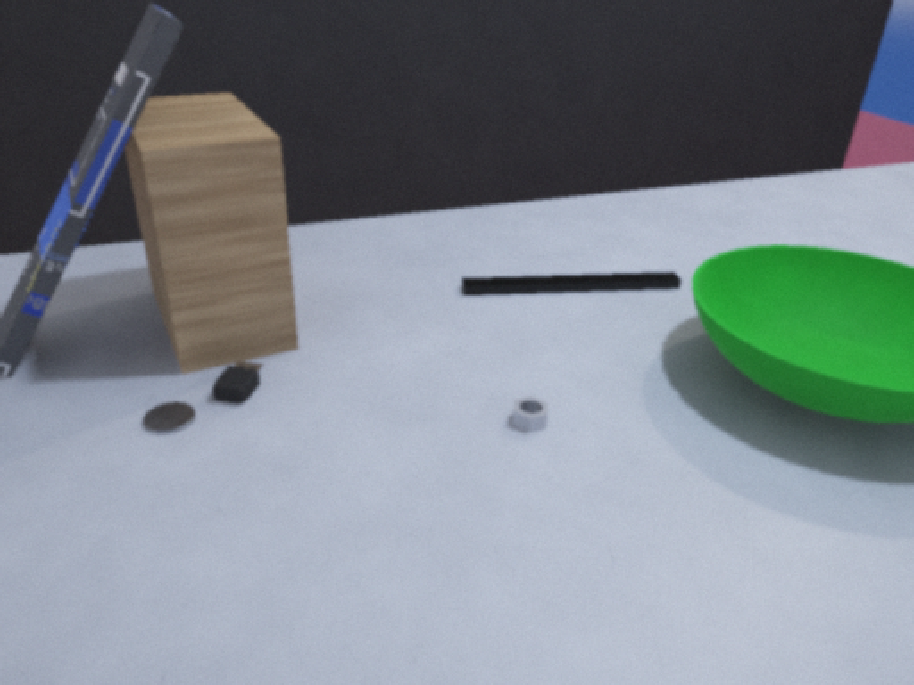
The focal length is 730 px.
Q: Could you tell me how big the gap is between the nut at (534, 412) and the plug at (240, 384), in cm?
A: 12.8
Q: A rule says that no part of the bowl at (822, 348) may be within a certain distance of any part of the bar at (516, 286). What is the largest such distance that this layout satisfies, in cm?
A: 4.8
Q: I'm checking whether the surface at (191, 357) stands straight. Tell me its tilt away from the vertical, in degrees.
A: 0
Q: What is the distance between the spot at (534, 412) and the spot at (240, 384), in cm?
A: 14.3
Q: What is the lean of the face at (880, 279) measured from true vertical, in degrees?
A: 27
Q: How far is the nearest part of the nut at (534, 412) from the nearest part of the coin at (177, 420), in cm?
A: 14.9
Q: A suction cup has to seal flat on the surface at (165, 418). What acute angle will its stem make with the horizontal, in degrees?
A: 90
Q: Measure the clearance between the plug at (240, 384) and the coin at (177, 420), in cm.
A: 1.1
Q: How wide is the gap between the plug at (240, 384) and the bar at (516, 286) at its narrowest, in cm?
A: 14.2
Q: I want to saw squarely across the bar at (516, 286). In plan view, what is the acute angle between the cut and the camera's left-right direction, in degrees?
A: 81
